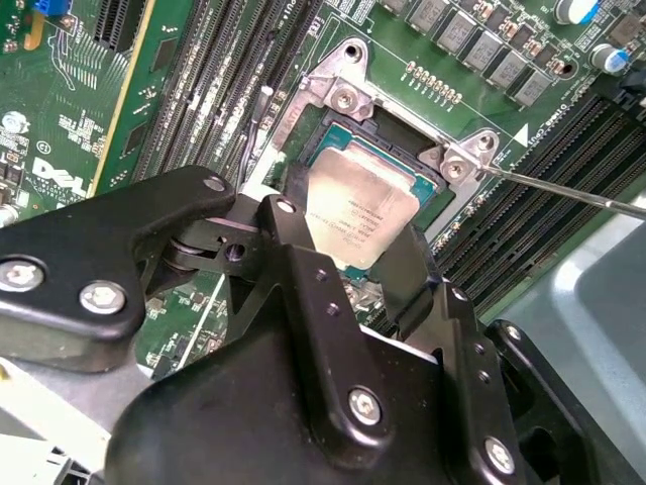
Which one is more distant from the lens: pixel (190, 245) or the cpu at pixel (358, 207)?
the cpu at pixel (358, 207)
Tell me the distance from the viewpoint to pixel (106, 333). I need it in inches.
2.3in
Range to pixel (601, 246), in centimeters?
15.8cm
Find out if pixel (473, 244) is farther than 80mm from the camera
yes
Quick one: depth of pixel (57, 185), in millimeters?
159mm
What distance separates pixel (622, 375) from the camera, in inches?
5.1in
